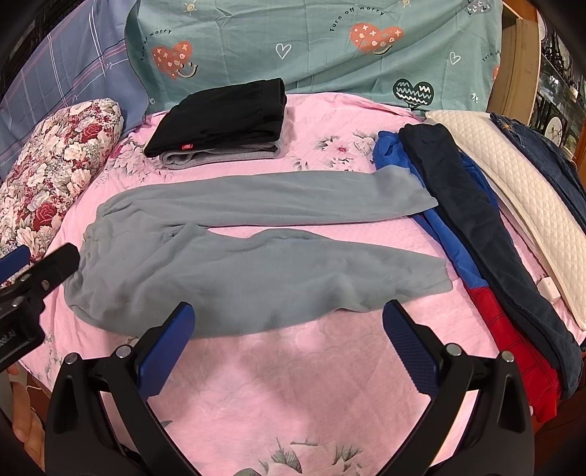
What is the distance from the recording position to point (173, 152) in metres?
0.373

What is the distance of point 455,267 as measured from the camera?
25.7 centimetres

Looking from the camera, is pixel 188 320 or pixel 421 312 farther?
pixel 421 312

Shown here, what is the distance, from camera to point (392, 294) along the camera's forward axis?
236 millimetres

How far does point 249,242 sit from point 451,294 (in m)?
0.275

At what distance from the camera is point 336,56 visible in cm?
45.5

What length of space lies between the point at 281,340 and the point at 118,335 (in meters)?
0.203

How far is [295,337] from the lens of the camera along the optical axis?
0.211 meters

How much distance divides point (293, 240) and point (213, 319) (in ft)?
0.460

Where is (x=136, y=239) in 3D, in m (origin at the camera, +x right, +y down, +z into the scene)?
(-0.232, 0.001, 0.284)

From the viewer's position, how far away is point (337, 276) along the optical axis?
255 millimetres

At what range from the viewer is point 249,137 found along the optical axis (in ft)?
1.225

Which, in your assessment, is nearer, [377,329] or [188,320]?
[188,320]

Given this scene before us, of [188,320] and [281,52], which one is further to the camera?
[281,52]

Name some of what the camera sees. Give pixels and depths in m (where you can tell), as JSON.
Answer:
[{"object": "floral pillow", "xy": [55, 165]}, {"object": "folded black garment", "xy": [223, 114], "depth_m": 0.353}]

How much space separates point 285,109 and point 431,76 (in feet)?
1.676

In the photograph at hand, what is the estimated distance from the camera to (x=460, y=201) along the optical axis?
32.8 cm

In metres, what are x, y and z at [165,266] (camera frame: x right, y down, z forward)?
(-0.169, 0.038, 0.270)
